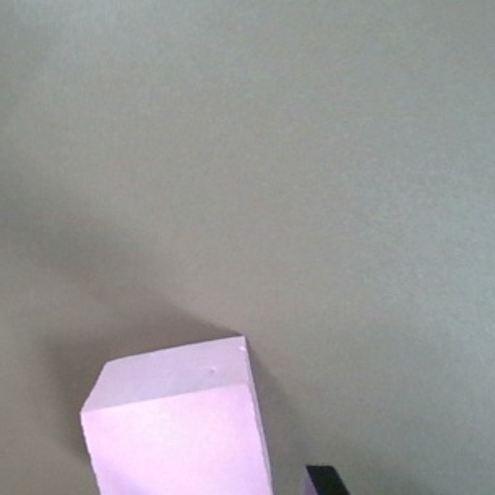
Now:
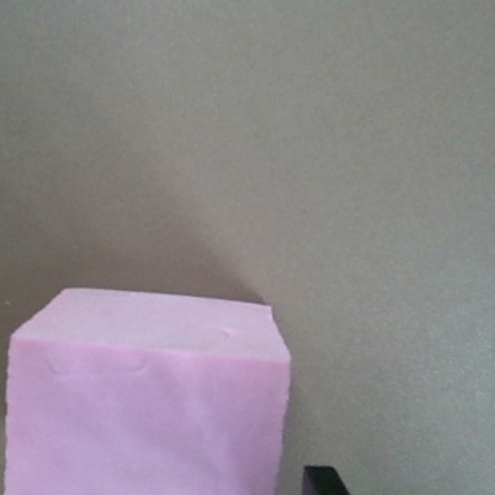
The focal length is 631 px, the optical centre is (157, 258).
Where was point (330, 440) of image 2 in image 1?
[315, 414]
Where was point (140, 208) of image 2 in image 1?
[139, 295]
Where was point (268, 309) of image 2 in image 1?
[242, 339]
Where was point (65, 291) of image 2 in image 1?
[106, 365]
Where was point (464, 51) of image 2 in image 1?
[322, 132]
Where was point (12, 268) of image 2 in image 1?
[66, 358]
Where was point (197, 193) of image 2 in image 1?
[174, 275]
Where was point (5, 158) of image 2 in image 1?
[40, 287]
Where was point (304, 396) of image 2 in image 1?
[288, 389]
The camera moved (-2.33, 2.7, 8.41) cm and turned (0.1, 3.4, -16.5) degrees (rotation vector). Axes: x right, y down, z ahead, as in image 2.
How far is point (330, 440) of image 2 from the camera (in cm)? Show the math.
In image 1: (315, 414)
Lens distortion: small
With the camera's turn undone = (315, 414) rotated by (-0.1, -3.4, 16.5) degrees = (226, 446)
Shift in x = 226 - 330 = -104 px
Pixels from centre = 226 - 157 = 69 px
Depth = (focal length * move right - pixels from centre * move ahead) / shift = (631 * (-2.33) - 69 * 8.41) / (-104) = (-1470.23 - 580.29) / (-104) = -2050.52 / (-104) = 19.7 cm
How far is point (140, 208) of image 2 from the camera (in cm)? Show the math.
In image 1: (139, 295)
Lens distortion: small
With the camera's turn undone = (139, 295) rotated by (-0.1, -3.4, 16.5) degrees = (92, 284)
Shift in y = 284 - 208 = 76 px
Pixels from centre = 284 - 258 = 26 px
Depth = (focal length * move down - pixels from centre * move ahead) / shift = (631 * 2.7 - 26 * 8.41) / 76 = (1703.7 - 218.66) / 76 = 1485.04 / 76 = 19.5 cm
